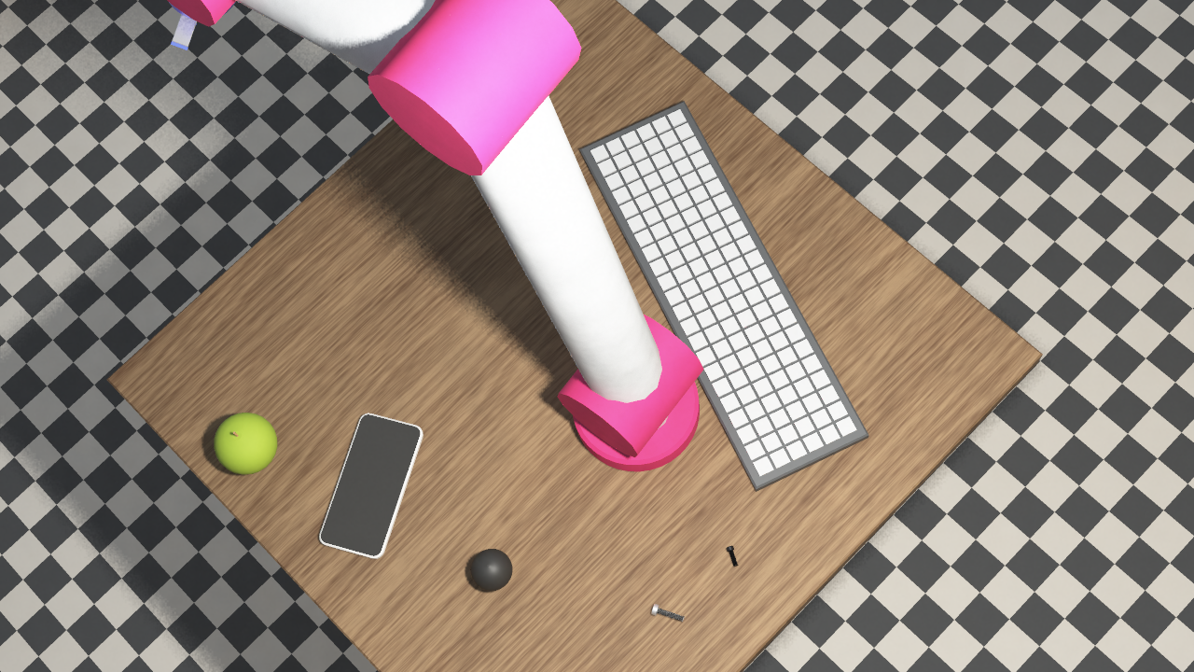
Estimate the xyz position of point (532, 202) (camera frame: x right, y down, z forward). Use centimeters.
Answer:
(-4.8, -10.0, 119.5)

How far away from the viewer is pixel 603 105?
1.814 metres

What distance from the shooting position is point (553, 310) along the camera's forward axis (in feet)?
4.506

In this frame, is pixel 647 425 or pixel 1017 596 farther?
pixel 1017 596

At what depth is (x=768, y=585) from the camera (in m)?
1.617

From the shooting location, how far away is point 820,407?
5.436ft

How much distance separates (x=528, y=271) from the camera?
1.313 meters

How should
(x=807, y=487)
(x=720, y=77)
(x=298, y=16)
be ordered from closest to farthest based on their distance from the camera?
(x=298, y=16)
(x=807, y=487)
(x=720, y=77)

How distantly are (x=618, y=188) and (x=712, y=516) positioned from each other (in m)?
0.380

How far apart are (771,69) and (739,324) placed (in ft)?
3.469

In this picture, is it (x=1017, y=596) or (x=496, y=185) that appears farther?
(x=1017, y=596)

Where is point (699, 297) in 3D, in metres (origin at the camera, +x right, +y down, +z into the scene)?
(0.109, -0.041, 1.709)

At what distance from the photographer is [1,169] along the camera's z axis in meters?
2.723

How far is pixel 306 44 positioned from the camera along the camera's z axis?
9.025 ft

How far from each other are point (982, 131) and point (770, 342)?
105.2 cm

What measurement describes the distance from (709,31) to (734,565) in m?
1.302

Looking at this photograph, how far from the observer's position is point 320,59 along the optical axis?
2739mm
